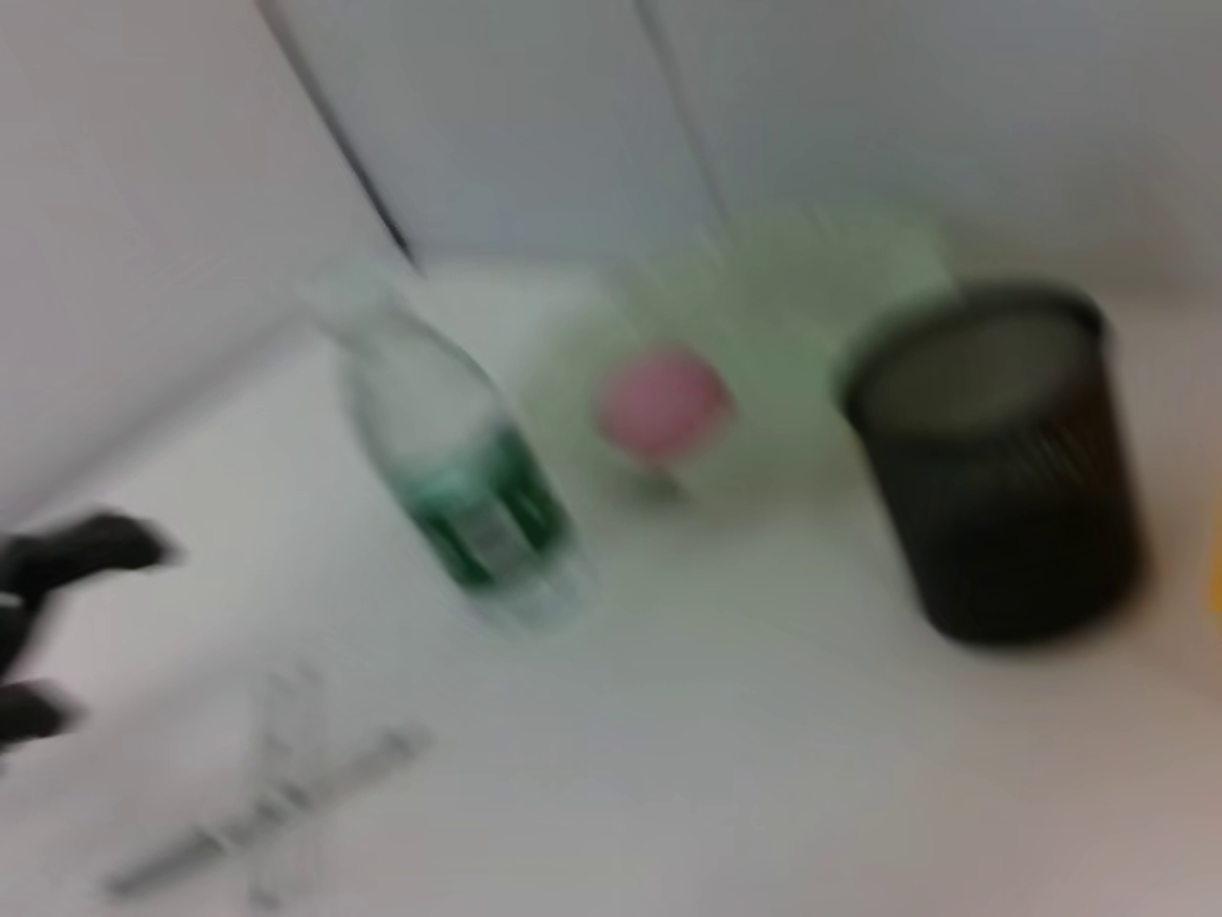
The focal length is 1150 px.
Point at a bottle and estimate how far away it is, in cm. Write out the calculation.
Pixel: (443, 440)
Opposite edges: (384, 479), (507, 410)
Size in the image = √((507 - 384)² + (479 - 410)²) = 141 px
True size ≈ 5.7 cm
Distance from the camera = focal length × true size / size in the image = 1150 × 5.7 / 141 = 46.5 cm
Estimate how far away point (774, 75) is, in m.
0.580
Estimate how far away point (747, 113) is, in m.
0.609
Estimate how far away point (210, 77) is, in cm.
86.1
